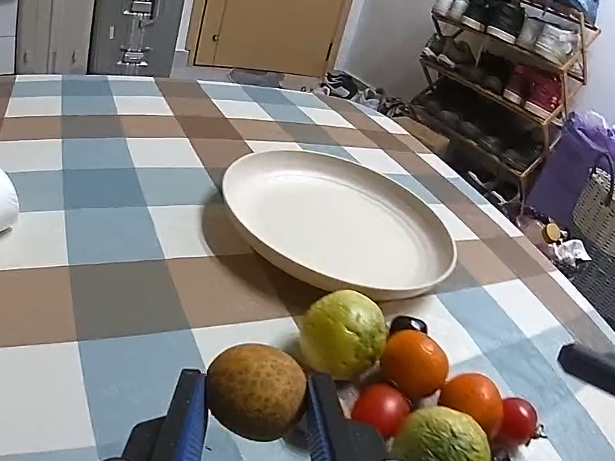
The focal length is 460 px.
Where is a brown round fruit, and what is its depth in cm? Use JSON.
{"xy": [253, 383], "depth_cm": 11.6}
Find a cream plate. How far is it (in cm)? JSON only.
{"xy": [327, 219], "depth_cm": 38.7}
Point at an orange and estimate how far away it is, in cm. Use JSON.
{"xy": [413, 360], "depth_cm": 23.2}
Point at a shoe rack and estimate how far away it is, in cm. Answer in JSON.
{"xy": [573, 72], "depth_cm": 125.1}
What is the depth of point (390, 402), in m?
0.217
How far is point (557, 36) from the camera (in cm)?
115.8
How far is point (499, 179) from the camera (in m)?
1.585
